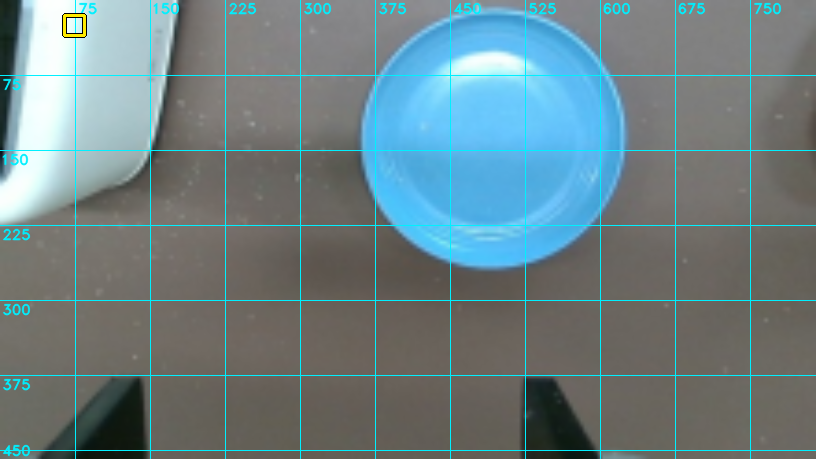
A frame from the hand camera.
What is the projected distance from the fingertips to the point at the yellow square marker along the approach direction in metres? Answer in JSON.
{"value_m": 0.198}
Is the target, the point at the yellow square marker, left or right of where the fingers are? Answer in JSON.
{"value": "left"}
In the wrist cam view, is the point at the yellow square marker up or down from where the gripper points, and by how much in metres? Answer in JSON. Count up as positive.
{"up_m": 0.113}
